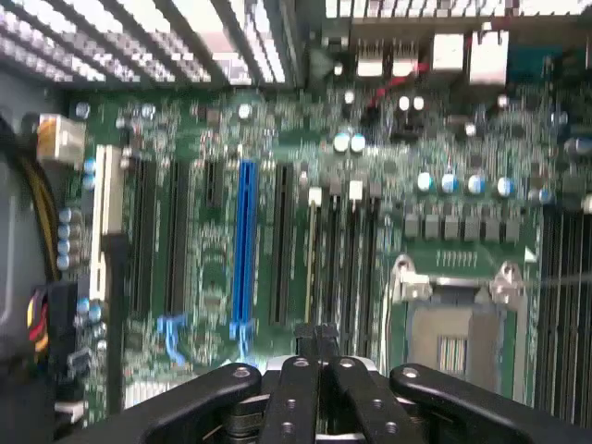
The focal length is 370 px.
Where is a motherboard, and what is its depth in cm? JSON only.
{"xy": [381, 217], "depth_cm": 20.1}
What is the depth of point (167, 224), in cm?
21.1
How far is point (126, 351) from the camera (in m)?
0.216
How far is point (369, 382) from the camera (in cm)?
9.6
